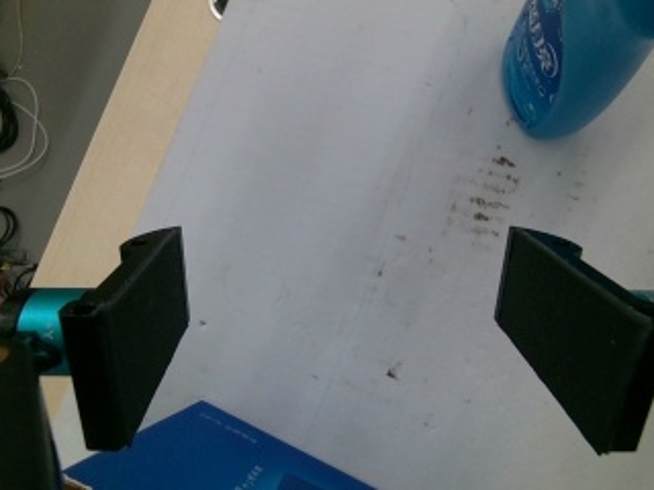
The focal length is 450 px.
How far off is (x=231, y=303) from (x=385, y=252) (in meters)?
0.13

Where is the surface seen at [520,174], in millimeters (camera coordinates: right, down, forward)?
(144, -53, 338)

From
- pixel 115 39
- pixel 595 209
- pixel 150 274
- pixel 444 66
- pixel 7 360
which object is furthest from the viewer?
pixel 115 39

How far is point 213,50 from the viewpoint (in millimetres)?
384

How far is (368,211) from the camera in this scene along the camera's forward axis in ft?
1.15

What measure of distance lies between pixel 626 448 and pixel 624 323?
22 mm

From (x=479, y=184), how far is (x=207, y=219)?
21.8 cm

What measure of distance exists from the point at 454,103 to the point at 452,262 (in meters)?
0.12

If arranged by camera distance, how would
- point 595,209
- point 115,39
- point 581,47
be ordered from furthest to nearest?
1. point 115,39
2. point 595,209
3. point 581,47

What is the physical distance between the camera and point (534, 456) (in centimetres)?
31.5

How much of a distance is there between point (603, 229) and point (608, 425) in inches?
11.64

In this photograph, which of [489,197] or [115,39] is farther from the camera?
[115,39]

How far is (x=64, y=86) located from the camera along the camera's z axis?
118.6 cm

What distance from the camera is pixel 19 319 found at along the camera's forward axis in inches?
2.86

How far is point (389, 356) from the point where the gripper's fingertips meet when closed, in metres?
0.24

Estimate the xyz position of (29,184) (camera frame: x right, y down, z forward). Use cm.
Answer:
(-81.5, -16.5, 116.8)

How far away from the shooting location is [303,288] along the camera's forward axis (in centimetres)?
35.0

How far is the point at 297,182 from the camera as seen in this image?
36.1cm

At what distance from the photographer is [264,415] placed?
1.125 feet

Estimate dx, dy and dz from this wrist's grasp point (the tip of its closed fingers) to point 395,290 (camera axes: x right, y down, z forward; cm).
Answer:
(4.8, 2.7, 22.7)

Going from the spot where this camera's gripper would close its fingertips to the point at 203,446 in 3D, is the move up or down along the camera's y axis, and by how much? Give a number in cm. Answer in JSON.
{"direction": "down", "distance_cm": 12.4}

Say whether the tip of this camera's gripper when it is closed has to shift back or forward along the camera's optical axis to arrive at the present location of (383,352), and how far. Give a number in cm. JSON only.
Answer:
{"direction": "forward", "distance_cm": 22.3}

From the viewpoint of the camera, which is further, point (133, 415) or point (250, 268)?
point (250, 268)

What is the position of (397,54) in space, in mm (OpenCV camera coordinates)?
(57, -155, 361)

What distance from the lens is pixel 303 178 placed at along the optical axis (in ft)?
1.18

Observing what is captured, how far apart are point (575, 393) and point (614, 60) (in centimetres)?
21.9

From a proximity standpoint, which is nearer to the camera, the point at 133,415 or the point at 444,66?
the point at 133,415
